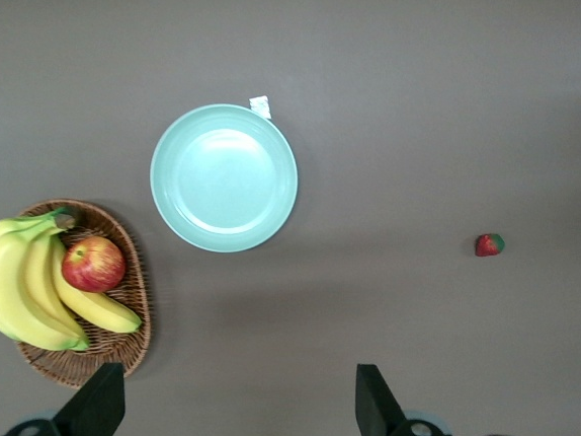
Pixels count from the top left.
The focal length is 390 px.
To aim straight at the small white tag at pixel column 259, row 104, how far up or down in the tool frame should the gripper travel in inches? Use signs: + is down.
-7.5
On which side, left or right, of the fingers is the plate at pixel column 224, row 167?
left
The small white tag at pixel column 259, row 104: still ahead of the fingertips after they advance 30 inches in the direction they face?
No.
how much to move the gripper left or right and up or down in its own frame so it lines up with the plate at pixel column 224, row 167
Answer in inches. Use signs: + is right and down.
[-1.9, -4.1]
